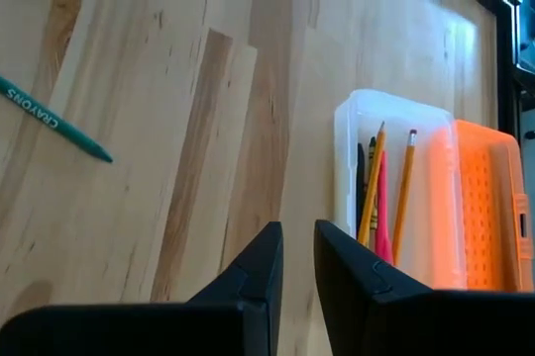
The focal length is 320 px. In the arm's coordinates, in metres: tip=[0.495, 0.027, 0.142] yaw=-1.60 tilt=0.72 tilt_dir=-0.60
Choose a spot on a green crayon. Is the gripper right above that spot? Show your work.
Green crayon: pixel (42, 112)
Spot straight below the gripper: (197, 243)
Error right in the image ≈ -0.102 m
Error up in the image ≈ 0.076 m
Image right, in the arm's axes = (cos(yaw), sin(yaw)) = (cos(-1.60), sin(-1.60)) = (-0.029, -1.000)
Image up, in the arm's axes = (-sin(yaw), cos(yaw)) = (1.000, -0.029)
Move = error right × image right + error up × image up = -0.102 × (-0.029, -1.000) + 0.076 × (1.000, -0.029) = (0.079, 0.100) m
Target = tip + move = (0.495, 0.027) + (0.079, 0.100) = (0.574, 0.127) m
Distance to move = √(0.079² + 0.100²) = 0.127 m
Lined up (within 0.02 m)? 0.127 ≥ 0.02, so no
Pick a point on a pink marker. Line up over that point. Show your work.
Pink marker: pixel (382, 222)
Spot straight below the gripper: (197, 243)
Error right in the image ≈ 0.165 m
Error up in the image ≈ 0.020 m
Image right, in the arm's axes = (cos(yaw), sin(yaw)) = (cos(-1.60), sin(-1.60)) = (-0.029, -1.000)
Image up, in the arm's axes = (-sin(yaw), cos(yaw)) = (1.000, -0.029)
Move = error right × image right + error up × image up = 0.165 × (-0.029, -1.000) + 0.020 × (1.000, -0.029) = (0.015, -0.166) m
Target = tip + move = (0.495, 0.027) + (0.015, -0.166) = (0.510, -0.139) m
Distance to move = √(0.015² + (-0.166)²) = 0.167 m
Lined up already (within 0.02 m)? 0.167 ≥ 0.02, so no
